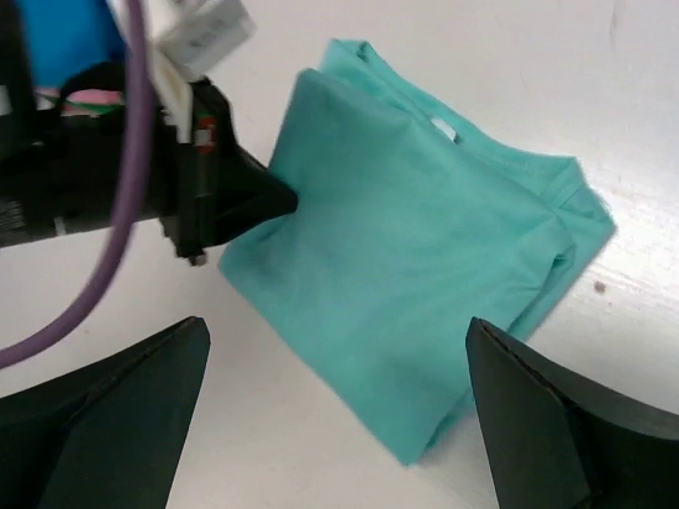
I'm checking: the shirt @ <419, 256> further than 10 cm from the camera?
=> yes
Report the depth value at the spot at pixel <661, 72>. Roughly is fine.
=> 27 cm
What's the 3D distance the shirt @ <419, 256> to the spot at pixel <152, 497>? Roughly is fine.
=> 25 cm
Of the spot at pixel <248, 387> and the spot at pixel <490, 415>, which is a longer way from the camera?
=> the spot at pixel <248, 387>
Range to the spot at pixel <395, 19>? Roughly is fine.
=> 38 cm
